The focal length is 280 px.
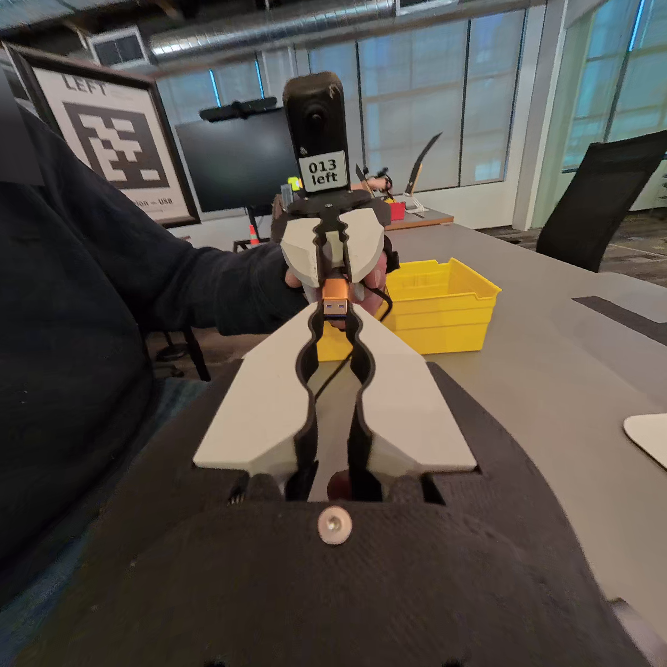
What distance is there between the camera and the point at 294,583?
0.043 metres

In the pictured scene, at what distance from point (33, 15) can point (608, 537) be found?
5452 millimetres

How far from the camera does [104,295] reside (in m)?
0.340

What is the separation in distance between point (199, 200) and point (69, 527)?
4049mm

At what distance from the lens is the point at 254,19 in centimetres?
338.3

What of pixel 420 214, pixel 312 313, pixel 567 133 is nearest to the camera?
pixel 312 313

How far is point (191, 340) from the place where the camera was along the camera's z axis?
0.813m

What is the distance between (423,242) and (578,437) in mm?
1171

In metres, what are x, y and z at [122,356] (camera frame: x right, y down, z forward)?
(-0.266, 0.030, 0.353)

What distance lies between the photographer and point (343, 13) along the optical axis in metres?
3.326

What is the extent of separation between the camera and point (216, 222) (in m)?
4.458

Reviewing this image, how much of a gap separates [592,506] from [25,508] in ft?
1.569

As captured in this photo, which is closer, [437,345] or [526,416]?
[526,416]

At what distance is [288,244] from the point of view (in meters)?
0.178

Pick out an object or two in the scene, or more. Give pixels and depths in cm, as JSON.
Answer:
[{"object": "orange shell", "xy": [336, 290], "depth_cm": 14.0}]

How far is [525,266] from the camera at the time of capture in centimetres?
80.1

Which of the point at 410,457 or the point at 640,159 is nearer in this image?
the point at 410,457

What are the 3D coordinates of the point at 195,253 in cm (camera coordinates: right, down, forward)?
(-19.5, -11.3, 39.5)
